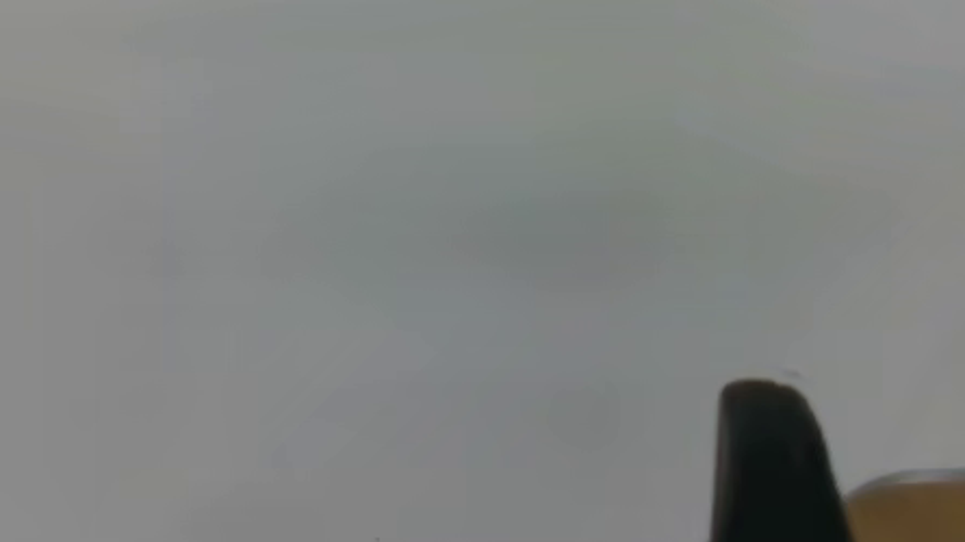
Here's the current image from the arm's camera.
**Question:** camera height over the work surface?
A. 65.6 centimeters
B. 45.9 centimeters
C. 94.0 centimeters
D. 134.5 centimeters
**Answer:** B

